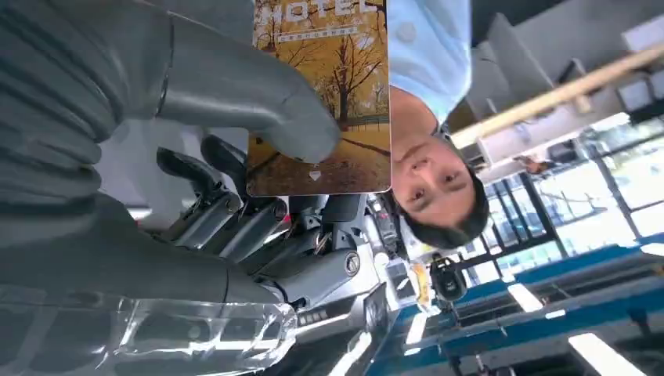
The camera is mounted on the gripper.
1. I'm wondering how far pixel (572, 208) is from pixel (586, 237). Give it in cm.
43.9 centimetres.
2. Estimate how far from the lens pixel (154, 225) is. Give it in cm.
116.2 centimetres.
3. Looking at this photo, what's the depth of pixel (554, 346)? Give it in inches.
113.2 inches.
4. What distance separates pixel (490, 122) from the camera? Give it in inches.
92.0 inches.
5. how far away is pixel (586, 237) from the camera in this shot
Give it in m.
4.681 metres.
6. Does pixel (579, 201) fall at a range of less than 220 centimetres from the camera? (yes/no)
No.
